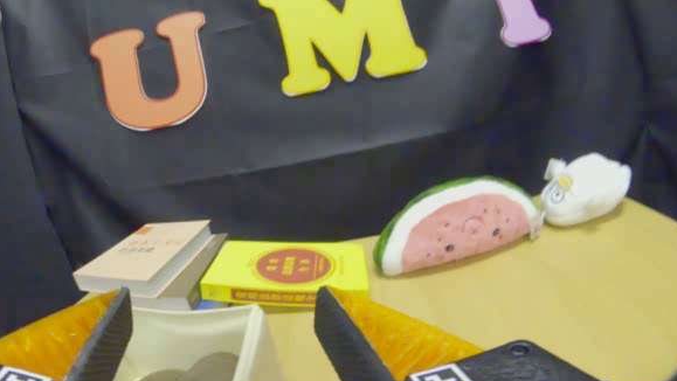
Input: Where along the depth axis is the watermelon-slice plush near x=456, y=226, counting from the camera? Roughly is fine.
Output: 62 cm
Input: Point x=180, y=119 — depth? Roughly is fine.
Output: 85 cm
Input: Need the farther of point x=274, y=170 and point x=533, y=265 from the camera.
Output: point x=274, y=170
